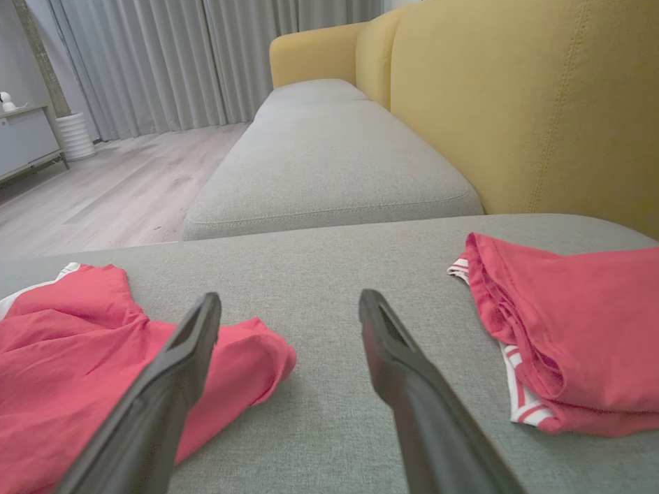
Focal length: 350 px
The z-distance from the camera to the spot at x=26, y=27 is 252.0 centimeters.
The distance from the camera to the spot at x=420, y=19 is 106.1 centimeters.
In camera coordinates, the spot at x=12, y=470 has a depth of 14.7 centimeters.
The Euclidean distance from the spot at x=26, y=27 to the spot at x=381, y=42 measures 294.4 centimeters.
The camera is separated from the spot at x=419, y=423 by 6.8 centimeters.
